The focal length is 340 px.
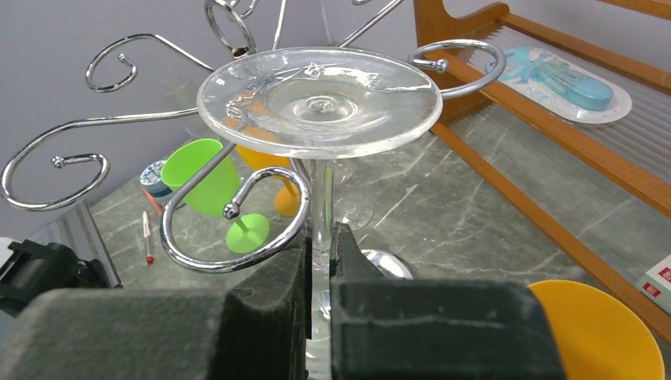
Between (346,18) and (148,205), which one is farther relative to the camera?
(346,18)

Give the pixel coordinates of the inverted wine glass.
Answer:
[319,103]

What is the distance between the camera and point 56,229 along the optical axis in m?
0.672

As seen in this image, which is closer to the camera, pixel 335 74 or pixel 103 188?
pixel 335 74

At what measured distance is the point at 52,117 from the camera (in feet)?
2.006

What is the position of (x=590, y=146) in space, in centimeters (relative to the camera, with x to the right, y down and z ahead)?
(22.6, -3.8, 30.9)

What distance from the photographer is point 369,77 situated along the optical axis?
0.424 ft

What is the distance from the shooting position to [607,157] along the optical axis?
297 mm

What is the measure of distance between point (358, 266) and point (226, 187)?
37.4 cm

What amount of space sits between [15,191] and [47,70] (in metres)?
0.237

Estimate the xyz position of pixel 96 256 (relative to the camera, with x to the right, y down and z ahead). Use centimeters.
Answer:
(-43.0, 11.8, 59.5)

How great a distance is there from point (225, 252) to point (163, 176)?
165 mm

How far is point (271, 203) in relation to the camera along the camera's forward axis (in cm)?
58.4

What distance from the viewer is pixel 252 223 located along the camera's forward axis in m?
0.552

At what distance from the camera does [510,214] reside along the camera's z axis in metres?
0.461

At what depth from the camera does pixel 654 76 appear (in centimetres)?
34.6

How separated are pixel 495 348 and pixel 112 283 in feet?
2.158

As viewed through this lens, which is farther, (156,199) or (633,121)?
(156,199)
